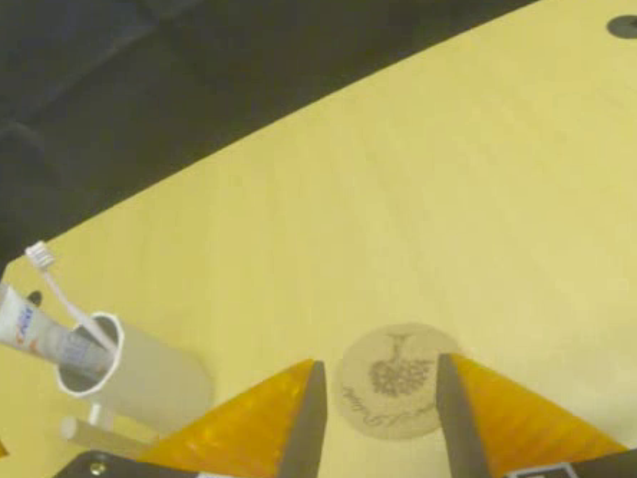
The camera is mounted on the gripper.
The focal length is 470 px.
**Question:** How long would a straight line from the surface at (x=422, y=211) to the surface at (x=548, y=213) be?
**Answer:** About 106 mm

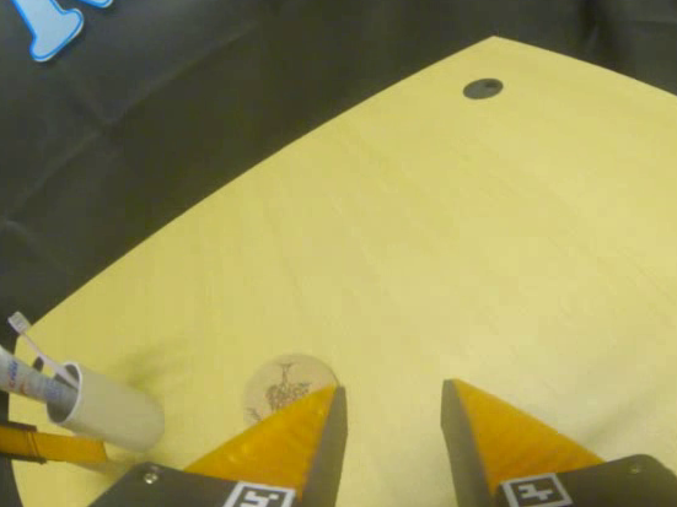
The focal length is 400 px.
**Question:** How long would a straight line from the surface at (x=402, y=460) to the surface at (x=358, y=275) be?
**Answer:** About 192 mm

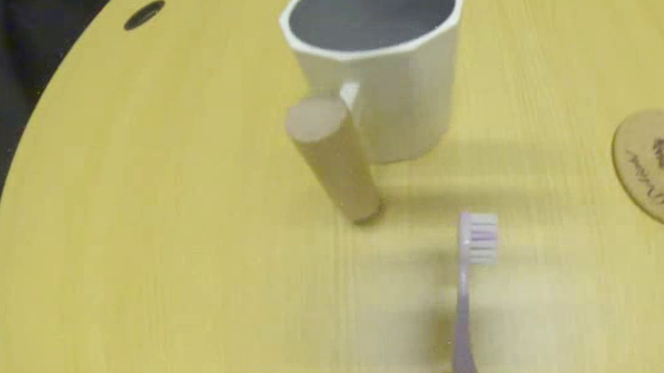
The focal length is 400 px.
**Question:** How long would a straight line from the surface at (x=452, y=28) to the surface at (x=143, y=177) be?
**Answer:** About 255 mm

